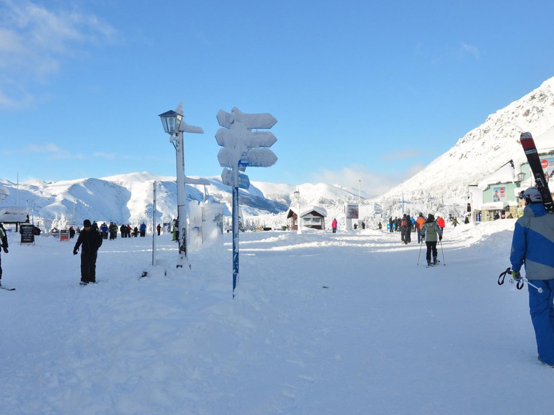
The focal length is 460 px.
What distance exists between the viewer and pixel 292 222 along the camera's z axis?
6372 cm

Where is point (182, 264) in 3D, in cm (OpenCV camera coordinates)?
(-249, 148, 1181)

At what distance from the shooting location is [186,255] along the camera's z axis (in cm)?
1198

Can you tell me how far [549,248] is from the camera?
5.10 m

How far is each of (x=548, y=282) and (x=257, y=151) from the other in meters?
5.28

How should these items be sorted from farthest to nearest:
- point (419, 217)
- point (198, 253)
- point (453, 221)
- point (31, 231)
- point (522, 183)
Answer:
point (453, 221), point (522, 183), point (31, 231), point (419, 217), point (198, 253)

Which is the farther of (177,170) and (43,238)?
(43,238)

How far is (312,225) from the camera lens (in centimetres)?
5914

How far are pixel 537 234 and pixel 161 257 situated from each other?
13.8 m

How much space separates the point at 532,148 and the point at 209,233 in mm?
18474

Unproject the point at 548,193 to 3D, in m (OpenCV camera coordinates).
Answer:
(3.23, -0.16, 5.81)

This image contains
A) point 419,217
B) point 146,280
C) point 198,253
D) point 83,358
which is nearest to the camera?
point 83,358

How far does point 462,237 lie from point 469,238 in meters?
2.90

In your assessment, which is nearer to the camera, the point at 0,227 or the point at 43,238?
the point at 0,227

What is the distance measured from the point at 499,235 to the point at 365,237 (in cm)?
1689

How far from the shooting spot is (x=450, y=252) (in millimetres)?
20949

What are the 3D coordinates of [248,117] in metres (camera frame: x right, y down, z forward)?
(-0.55, -1.70, 8.76)

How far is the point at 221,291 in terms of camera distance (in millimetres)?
8583

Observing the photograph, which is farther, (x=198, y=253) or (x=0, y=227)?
(x=198, y=253)

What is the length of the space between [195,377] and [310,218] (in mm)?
55398

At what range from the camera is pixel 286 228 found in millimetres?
65462

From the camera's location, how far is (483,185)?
5150cm

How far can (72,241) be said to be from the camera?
43165 millimetres
